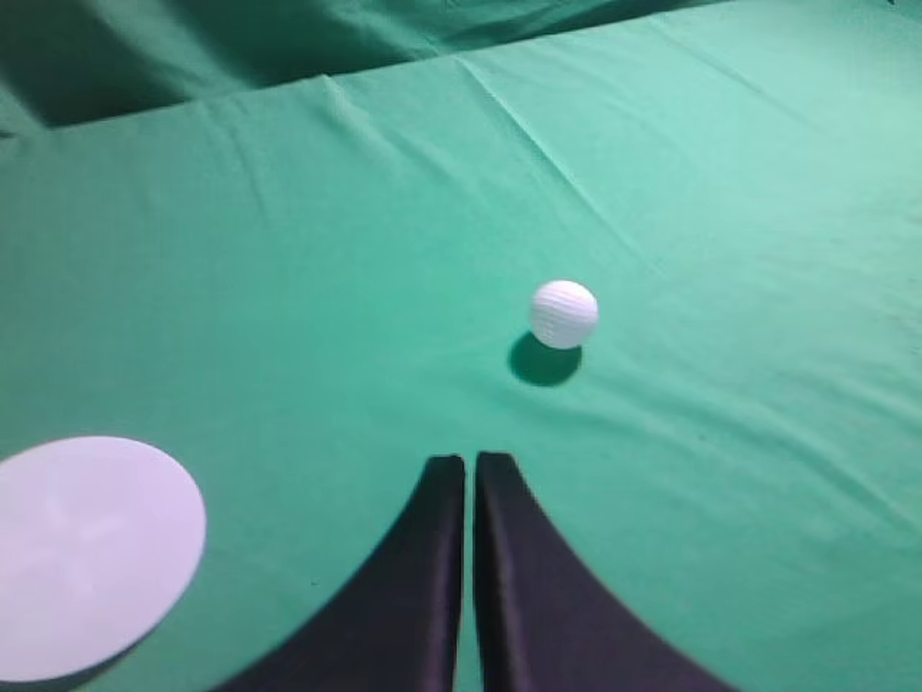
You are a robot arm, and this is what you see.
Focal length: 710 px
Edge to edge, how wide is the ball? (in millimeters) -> 34 mm
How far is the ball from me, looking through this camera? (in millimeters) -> 365 mm
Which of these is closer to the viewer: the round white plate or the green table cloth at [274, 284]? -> the round white plate
